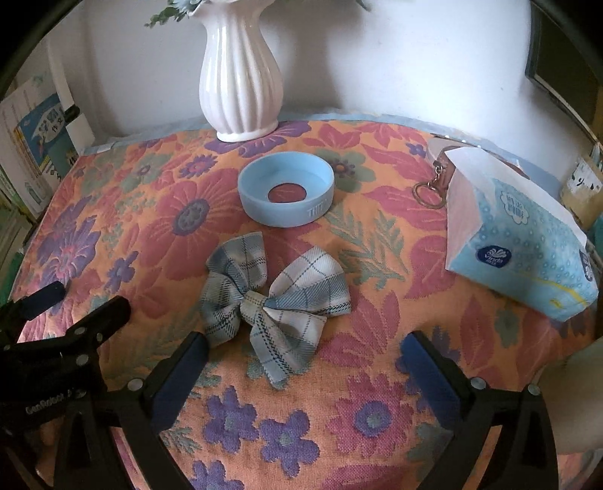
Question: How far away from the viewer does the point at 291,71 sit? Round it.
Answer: 27 cm

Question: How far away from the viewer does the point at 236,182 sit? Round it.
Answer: 18 cm

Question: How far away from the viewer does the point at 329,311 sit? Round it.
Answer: 12 cm

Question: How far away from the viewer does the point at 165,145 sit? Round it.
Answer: 24 cm

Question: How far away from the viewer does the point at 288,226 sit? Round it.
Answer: 15 cm

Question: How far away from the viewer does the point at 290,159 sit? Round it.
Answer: 18 cm

